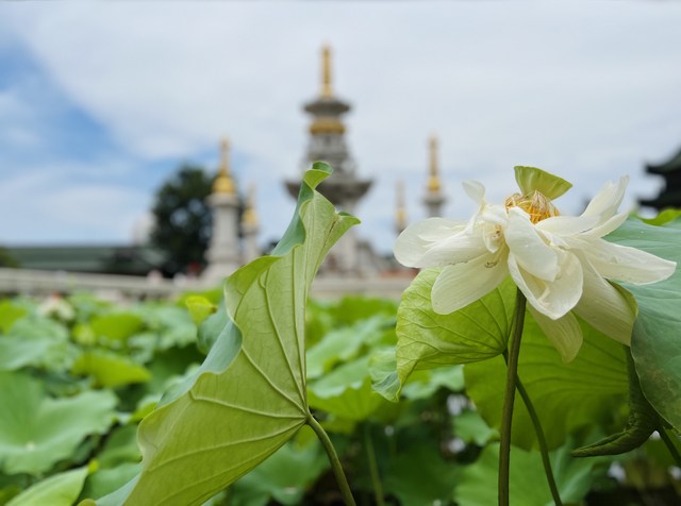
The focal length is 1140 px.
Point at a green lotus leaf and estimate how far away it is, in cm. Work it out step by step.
Location: (553, 385)
Edges: (470, 398), (626, 376)
Size in pixels = √((626 − 470)² + (398 − 376)²) = 158 px
True size ≈ 15.5 cm
Depth = focal length × true size / size in pixels = 1140 × 15.5 / 158 = 111.8 cm
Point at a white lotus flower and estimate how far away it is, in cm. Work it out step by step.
Location: (537, 258)
Edges: (401, 235), (669, 275)
Size in pixels = √((669 − 401)² + (275 − 235)²) = 271 px
True size ≈ 20.7 cm
Depth = focal length × true size / size in pixels = 1140 × 20.7 / 271 = 87.1 cm
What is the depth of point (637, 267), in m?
0.861
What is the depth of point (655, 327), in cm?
86.7
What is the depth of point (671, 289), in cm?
91.5
